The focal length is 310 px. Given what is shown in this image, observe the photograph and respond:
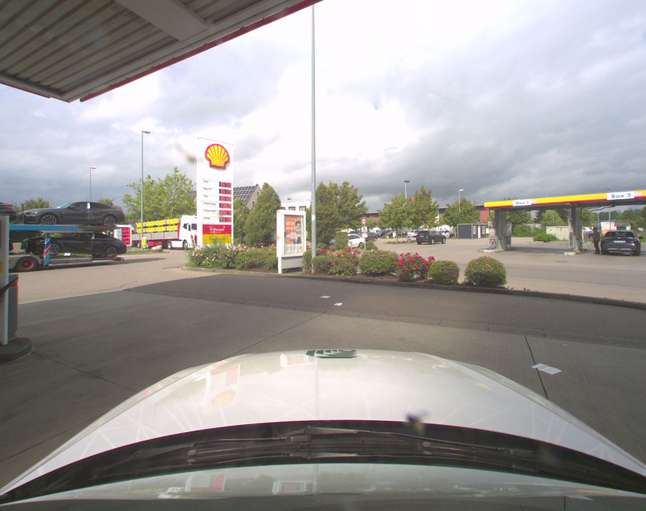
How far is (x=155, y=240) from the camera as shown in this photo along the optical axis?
3923 centimetres

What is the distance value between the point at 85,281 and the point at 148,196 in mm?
66504

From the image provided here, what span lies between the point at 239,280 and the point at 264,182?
2464 centimetres

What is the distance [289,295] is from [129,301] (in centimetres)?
401

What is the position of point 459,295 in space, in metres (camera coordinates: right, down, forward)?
(3.39, 0.96, 7.72)

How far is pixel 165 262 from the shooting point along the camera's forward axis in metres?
20.4

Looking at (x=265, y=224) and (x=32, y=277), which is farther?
(x=265, y=224)

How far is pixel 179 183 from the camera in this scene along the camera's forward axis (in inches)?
2479

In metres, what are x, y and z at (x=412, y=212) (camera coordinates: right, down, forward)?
(12.13, -5.78, 41.15)

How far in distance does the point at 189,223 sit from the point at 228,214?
19.0 m

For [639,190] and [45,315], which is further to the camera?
[639,190]

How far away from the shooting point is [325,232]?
26.8 metres

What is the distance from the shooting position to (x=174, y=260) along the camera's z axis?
72.7ft

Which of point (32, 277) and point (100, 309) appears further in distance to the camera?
point (32, 277)

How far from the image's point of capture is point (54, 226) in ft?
52.8

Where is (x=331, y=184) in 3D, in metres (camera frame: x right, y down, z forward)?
(0.94, -7.24, 31.43)

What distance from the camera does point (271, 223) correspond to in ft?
107

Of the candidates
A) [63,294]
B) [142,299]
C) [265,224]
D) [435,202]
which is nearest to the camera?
[142,299]

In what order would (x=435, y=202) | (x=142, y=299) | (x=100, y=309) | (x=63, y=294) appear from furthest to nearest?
(x=435, y=202)
(x=63, y=294)
(x=142, y=299)
(x=100, y=309)

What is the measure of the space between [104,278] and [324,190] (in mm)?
18023

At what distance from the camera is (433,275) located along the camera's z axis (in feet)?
29.5

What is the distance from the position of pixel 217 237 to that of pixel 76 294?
8.85 m

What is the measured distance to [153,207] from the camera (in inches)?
2735
